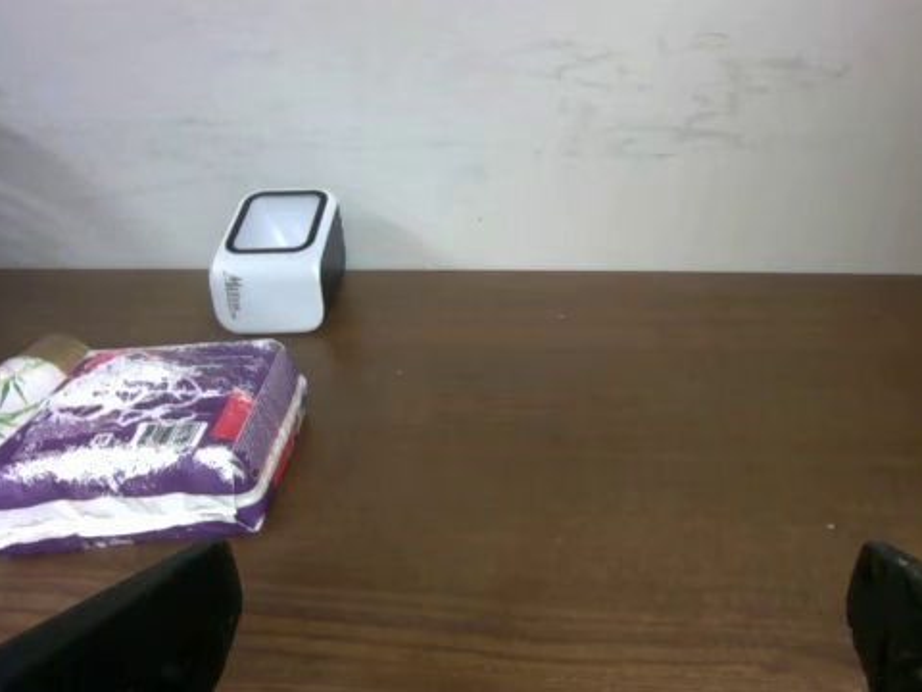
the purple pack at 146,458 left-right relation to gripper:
Left
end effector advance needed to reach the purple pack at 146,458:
0.176 m
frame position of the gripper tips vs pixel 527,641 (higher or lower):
Higher
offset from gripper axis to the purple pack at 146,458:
Left by 0.191 m; down by 0.103 m
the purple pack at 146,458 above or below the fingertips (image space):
Above
